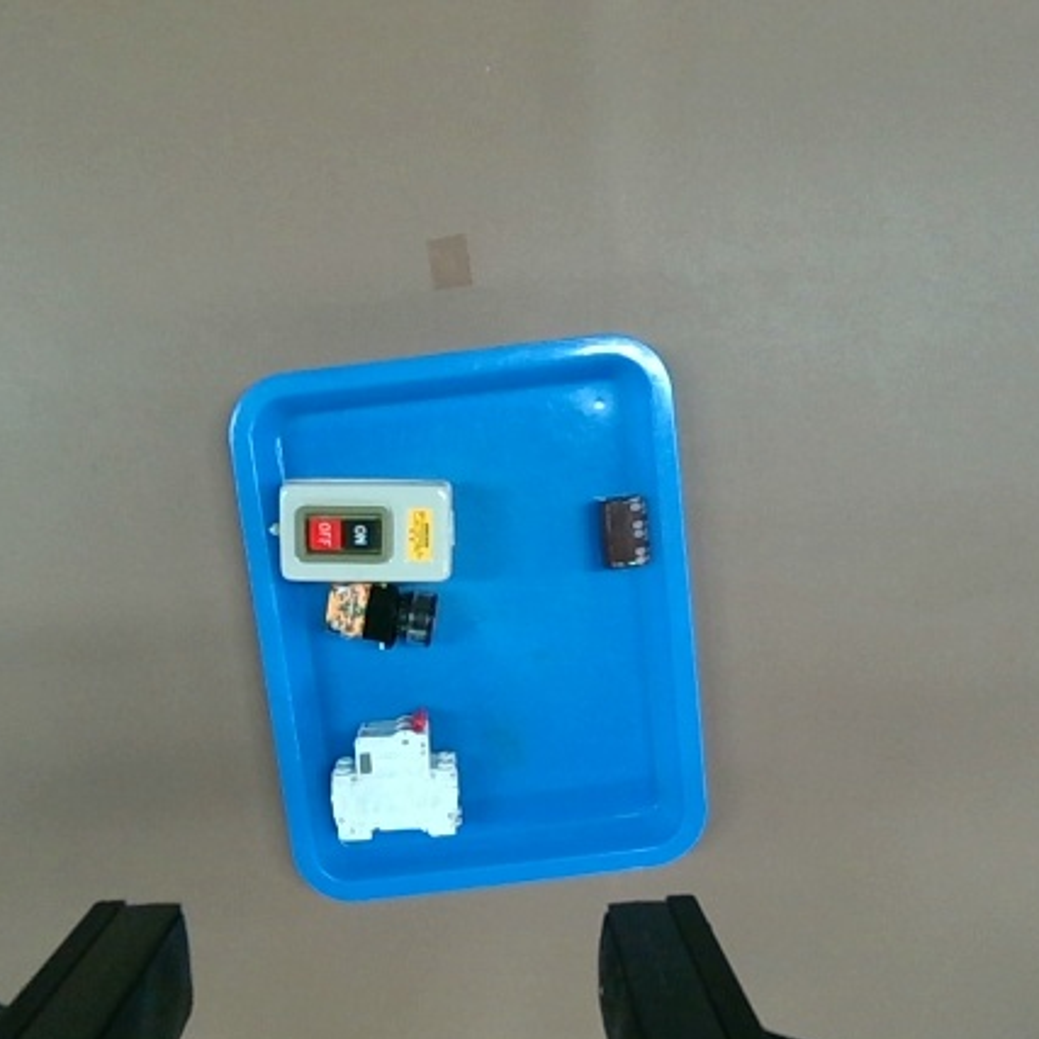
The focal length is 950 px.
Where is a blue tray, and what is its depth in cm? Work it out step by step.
Position in the image: (558, 667)
Edge pixels: (443, 356), (506, 881)
Span in pixels = sqrt((506 - 443)^2 + (881 - 356)^2) = 529 px
Actual span ≈ 32.9 cm
Distance from the camera = focal length * actual span / span in pixels = 950 * 32.9 / 529 = 59.1 cm
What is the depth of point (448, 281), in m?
0.572
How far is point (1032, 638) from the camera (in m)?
0.611
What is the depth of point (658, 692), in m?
0.605
